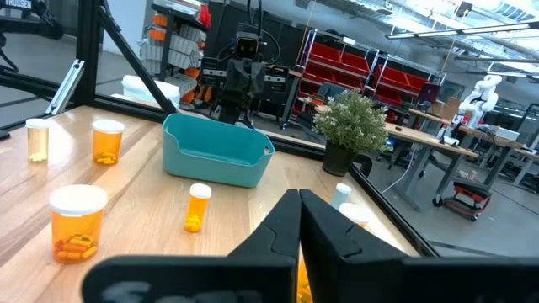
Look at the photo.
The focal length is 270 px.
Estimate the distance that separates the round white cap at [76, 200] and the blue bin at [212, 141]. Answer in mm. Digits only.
343
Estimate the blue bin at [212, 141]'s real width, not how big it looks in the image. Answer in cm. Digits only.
18.3
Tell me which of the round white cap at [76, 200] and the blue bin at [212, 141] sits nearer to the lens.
round white cap
